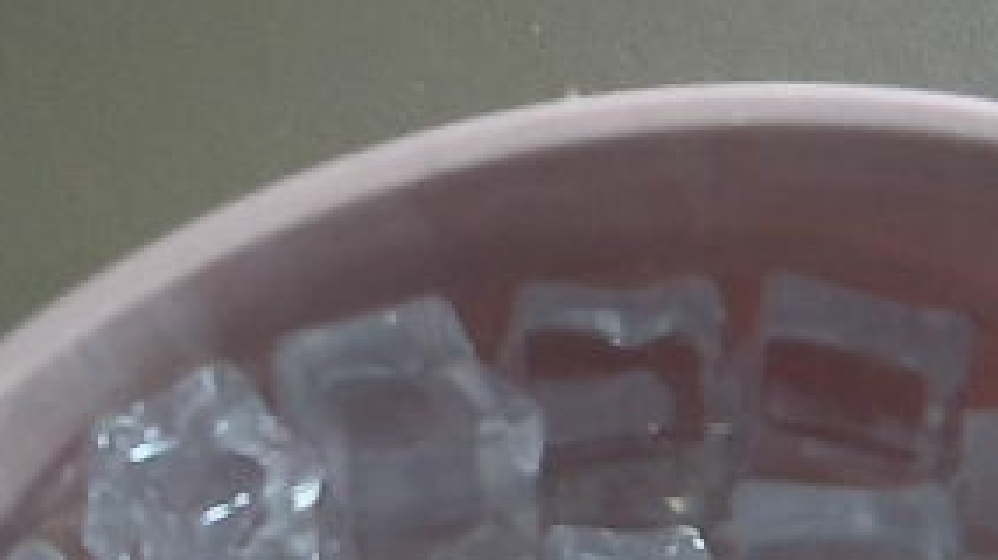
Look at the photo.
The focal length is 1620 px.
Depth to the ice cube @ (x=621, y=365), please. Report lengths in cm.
~18.1 cm.
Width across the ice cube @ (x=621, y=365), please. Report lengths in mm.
~22 mm.
